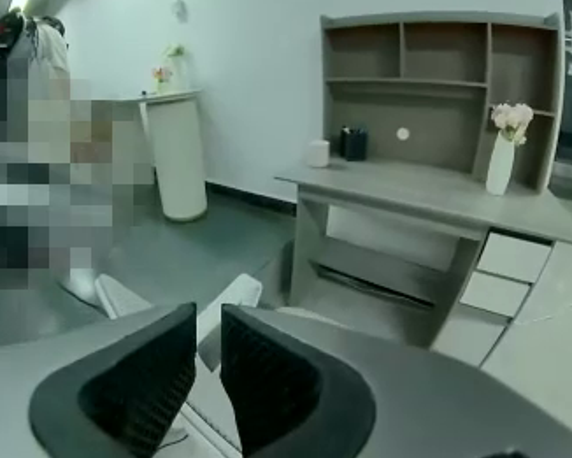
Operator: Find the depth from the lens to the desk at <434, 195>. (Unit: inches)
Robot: The desk at <434, 195> has a depth from the camera of 32.7 in.
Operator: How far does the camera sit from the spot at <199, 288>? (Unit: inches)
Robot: From the lens, the spot at <199, 288> is about 40.3 in away.
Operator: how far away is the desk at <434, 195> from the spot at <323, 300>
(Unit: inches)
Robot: The Euclidean distance from the spot at <323, 300> to the desk at <434, 195> measures 30.4 in.
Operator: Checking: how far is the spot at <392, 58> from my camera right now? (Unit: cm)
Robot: The camera sees the spot at <392, 58> at a depth of 93.6 cm.
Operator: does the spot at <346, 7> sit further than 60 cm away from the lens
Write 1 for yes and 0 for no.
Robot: 1
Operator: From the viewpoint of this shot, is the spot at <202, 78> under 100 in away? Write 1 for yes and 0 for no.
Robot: 1
